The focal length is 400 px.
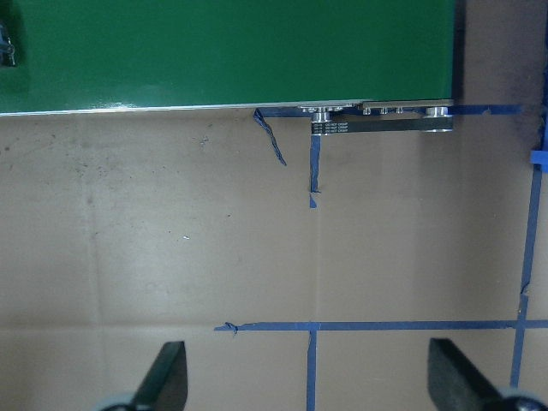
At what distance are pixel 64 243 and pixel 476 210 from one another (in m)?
0.46

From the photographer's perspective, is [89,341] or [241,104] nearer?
[241,104]

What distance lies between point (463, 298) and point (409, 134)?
7.75 inches

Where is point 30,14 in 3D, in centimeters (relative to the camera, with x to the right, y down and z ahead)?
(-21.0, -16.3, 33.8)

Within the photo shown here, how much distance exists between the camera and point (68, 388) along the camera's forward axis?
476 millimetres

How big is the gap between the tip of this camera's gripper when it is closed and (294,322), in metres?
0.31

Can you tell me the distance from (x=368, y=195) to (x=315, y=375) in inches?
8.72

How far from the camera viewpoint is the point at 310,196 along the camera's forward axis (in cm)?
43.3

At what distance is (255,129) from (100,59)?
158 mm

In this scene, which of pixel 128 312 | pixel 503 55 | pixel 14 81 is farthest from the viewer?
pixel 128 312

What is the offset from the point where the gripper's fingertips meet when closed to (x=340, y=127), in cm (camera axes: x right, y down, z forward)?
(4.8, -13.1, 21.0)

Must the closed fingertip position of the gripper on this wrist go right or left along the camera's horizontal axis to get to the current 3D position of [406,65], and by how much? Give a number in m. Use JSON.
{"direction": "right", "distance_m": 0.100}

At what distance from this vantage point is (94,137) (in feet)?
1.39

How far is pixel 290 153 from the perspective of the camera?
1.396 feet

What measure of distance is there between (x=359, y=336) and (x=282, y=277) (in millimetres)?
114

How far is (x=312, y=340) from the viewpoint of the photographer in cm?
46.2

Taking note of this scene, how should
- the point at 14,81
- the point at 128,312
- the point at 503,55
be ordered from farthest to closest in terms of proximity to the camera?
the point at 128,312, the point at 503,55, the point at 14,81

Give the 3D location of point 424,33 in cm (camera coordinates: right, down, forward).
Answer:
(12.6, -14.6, 33.8)

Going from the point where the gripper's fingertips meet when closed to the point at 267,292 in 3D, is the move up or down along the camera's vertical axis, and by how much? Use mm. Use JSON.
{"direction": "down", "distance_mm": 41}

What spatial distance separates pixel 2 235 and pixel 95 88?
0.729ft

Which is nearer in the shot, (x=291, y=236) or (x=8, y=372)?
(x=291, y=236)

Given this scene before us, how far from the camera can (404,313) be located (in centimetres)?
45.6

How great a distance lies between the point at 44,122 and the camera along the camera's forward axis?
0.42 metres

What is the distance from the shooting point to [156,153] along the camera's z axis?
42.6 centimetres

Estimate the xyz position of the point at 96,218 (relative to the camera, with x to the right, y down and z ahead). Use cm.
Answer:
(-19.8, 1.5, 43.9)

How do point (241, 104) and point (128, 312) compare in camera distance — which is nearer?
point (241, 104)

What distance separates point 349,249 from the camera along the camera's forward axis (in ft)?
1.46
